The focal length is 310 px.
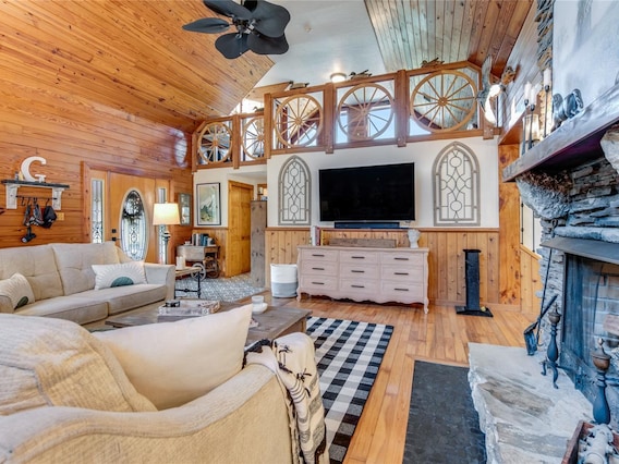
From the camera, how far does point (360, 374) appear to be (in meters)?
2.28

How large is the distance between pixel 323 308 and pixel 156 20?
4215 millimetres

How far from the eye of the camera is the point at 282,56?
5.23m

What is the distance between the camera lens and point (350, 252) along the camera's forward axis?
4.18 metres

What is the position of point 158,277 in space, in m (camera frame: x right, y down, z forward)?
(-1.71, 0.51, 3.56)

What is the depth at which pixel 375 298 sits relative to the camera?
13.3ft

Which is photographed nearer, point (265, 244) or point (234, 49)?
point (234, 49)

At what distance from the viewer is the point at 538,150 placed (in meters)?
1.52

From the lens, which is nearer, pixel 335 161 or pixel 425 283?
pixel 425 283

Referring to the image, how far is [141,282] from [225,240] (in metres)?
2.96

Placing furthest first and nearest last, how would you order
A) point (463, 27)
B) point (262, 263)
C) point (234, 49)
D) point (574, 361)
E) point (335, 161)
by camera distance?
1. point (262, 263)
2. point (335, 161)
3. point (463, 27)
4. point (234, 49)
5. point (574, 361)

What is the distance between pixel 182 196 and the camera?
6.18m

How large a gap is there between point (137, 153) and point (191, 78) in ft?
5.07

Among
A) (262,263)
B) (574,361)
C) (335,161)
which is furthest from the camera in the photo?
(262,263)

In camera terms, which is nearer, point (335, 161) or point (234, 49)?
point (234, 49)

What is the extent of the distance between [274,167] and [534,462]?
4.64m

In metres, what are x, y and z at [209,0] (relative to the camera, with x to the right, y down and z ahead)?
(-0.73, -1.69, 2.30)

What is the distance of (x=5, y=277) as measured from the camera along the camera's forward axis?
267cm

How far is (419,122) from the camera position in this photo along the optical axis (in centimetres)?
428

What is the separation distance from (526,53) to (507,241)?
2.16 meters

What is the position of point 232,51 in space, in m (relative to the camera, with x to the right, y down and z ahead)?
(-0.73, -1.72, 2.99)

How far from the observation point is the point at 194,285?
561cm

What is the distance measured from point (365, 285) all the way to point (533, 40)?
2972mm
